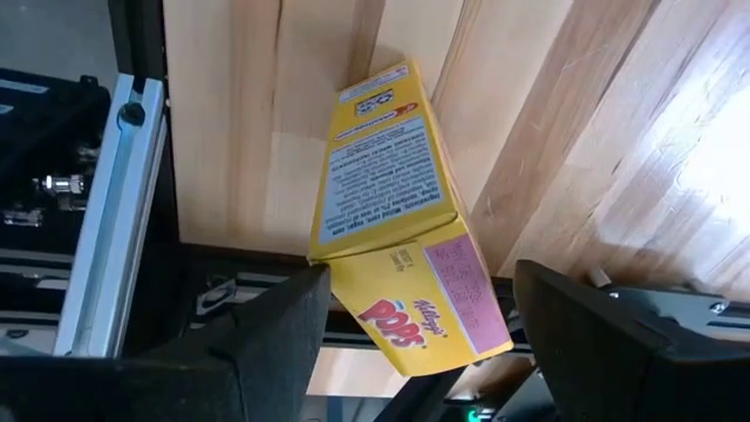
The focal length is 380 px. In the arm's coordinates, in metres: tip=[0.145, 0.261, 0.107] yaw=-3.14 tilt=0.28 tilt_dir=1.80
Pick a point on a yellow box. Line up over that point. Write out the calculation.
Yellow box: pixel (391, 239)
Going straight down, the gripper lands at: (417, 276)
Offset right in the picture: about -0.007 m
Offset up in the picture: about 0.014 m
Picture right, in the arm's axes = (cos(yaw), sin(yaw)) = (cos(-3.14), sin(-3.14)) = (-1.000, -0.002)
Picture up, in the arm's axes = (-sin(yaw), cos(yaw)) = (0.002, -1.000)
Move = offset right * picture right + offset up * picture up = -0.007 * (-1.000, -0.002) + 0.014 * (0.002, -1.000) = (0.007, -0.014) m
Goal = tip + move = (0.145, 0.261) + (0.007, -0.014) = (0.152, 0.247) m
Length of the move = sqrt(0.007^2 + (-0.014)^2) = 0.016 m
Lined up before the move (within 0.02 m)? 0.016 < 0.02, so yes
